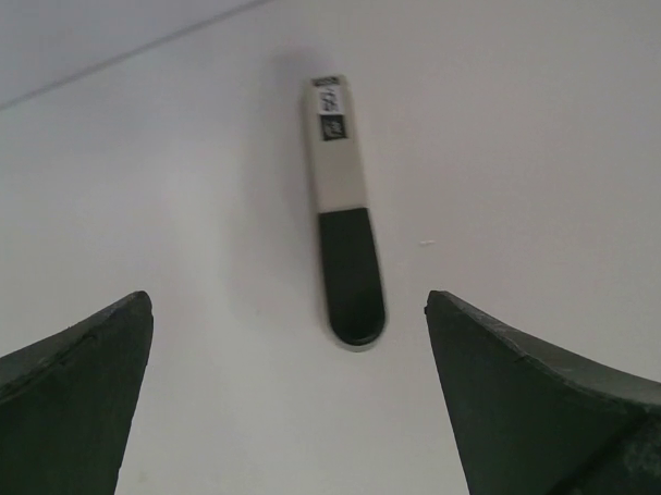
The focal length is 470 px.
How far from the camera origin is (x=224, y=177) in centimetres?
28.6

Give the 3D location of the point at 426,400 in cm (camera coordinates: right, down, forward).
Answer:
(5.5, 8.9, 27.6)

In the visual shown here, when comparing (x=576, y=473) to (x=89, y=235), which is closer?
(x=576, y=473)

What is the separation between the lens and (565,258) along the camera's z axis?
27.9 cm

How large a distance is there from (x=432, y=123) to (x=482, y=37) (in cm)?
6.0

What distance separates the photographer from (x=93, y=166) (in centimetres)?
28.8

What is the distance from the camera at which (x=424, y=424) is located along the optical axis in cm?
27.5

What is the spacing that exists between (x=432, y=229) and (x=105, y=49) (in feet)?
0.765

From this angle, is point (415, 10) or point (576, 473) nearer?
point (576, 473)

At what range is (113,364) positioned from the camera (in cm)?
11.3

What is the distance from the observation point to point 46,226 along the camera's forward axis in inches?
11.27

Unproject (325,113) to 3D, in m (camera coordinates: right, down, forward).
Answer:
(-0.003, -0.070, 0.246)

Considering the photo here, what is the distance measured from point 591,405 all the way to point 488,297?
0.703 ft

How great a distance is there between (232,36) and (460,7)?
140 millimetres

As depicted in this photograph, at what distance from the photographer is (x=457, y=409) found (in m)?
0.125

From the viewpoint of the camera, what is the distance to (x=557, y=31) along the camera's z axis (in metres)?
0.285

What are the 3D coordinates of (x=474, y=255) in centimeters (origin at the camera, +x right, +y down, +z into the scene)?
(8.3, 0.4, 28.0)

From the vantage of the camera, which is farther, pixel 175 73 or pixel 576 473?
pixel 175 73

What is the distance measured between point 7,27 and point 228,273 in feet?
0.721

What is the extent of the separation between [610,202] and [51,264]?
33.9cm

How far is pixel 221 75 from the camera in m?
0.289
